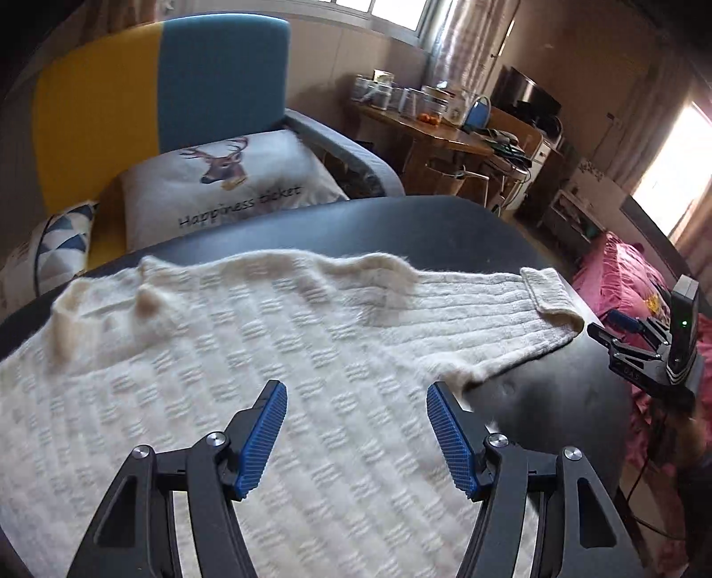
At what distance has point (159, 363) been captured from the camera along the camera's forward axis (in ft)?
0.497

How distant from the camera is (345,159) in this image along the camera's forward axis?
542 millimetres

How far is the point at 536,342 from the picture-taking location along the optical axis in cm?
27.3

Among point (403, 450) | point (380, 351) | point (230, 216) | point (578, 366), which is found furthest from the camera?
point (230, 216)

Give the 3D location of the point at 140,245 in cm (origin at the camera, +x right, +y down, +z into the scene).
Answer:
(-42.2, -13.0, 40.6)

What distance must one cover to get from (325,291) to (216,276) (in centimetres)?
9.7

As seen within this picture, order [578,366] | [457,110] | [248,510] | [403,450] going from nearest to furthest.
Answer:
[248,510] < [403,450] < [578,366] < [457,110]

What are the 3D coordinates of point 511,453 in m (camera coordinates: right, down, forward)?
(0.047, 0.043, 0.064)

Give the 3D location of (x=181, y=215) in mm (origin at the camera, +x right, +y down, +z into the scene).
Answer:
(-343, -191, 441)

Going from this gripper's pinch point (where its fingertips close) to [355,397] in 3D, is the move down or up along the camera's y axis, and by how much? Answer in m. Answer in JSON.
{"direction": "down", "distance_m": 0.025}

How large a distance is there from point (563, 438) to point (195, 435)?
12.88 inches

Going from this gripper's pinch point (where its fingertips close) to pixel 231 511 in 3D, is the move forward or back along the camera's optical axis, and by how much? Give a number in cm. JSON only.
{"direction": "back", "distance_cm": 8.2}

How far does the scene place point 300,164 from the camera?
577 millimetres

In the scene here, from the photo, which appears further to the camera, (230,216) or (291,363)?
(230,216)

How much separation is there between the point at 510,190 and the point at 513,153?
327 mm

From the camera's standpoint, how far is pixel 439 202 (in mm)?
438

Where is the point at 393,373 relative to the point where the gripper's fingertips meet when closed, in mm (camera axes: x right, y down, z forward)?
(30, 12, 73)

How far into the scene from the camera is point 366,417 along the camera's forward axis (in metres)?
0.177

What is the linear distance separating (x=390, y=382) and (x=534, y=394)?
0.165m

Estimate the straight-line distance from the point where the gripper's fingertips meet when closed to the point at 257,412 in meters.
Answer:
0.054

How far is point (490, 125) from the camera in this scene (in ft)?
4.532

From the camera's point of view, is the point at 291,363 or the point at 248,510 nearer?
the point at 248,510

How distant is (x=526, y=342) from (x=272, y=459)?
0.921 ft

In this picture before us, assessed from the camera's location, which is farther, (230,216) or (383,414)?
(230,216)

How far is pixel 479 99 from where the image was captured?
1145 millimetres

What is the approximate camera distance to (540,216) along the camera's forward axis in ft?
6.335

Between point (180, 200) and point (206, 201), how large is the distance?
0.057 metres
